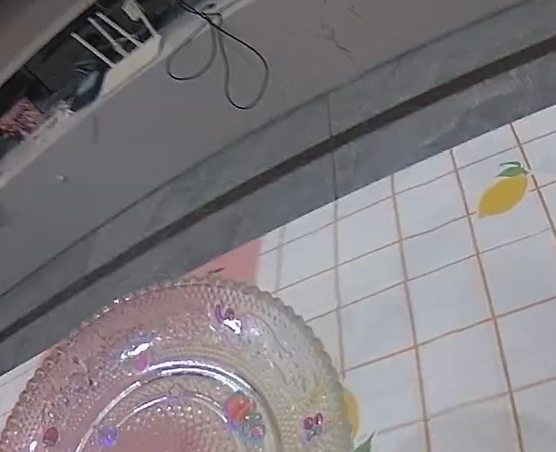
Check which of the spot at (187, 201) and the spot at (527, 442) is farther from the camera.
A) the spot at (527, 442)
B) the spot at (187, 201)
B) the spot at (187, 201)

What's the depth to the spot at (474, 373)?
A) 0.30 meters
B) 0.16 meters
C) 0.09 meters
A) 0.30 meters

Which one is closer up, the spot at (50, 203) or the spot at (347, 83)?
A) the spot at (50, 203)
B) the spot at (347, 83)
B) the spot at (347, 83)

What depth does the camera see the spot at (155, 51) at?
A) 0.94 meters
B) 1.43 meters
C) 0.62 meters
B) 1.43 meters

